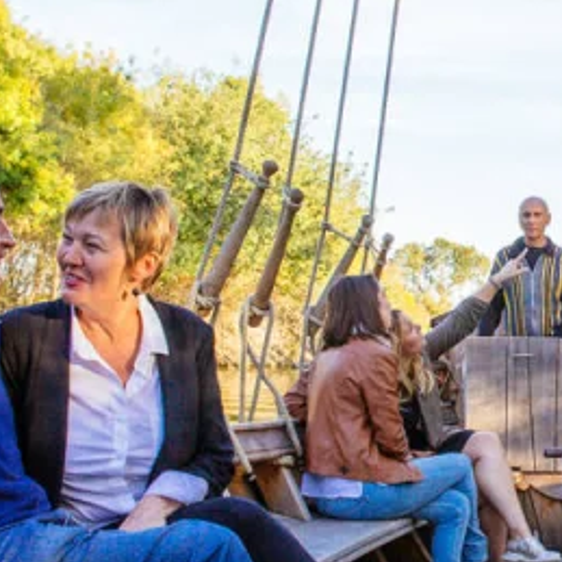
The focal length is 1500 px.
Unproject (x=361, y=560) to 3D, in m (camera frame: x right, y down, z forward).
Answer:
(0.27, 0.95, 5.05)

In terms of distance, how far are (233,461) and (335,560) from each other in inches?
34.4

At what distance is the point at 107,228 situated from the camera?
2943 millimetres

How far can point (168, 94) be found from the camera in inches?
1624

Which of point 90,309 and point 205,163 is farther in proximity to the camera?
point 205,163

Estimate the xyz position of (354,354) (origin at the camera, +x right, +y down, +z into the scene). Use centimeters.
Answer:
(23, 23, 469)

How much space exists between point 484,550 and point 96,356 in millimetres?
2461

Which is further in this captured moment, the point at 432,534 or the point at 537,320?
the point at 537,320

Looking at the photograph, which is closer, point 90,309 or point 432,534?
point 90,309

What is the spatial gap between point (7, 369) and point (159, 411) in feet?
1.09

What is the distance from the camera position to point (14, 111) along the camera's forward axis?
27.8 m

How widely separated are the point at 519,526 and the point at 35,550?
3.33 metres

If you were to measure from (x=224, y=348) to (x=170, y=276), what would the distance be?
4130 mm

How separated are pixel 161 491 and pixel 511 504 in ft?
8.99

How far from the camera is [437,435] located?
219 inches

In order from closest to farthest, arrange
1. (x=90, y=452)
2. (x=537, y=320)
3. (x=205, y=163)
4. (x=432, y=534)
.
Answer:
1. (x=90, y=452)
2. (x=432, y=534)
3. (x=537, y=320)
4. (x=205, y=163)

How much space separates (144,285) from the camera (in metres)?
3.04

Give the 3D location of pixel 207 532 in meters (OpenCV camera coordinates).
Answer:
(-0.12, 0.41, 2.43)

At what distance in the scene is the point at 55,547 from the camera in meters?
2.41

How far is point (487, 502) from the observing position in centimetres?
540

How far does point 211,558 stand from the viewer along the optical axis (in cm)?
241

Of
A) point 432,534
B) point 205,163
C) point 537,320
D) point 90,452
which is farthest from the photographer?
point 205,163

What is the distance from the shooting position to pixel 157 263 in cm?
304
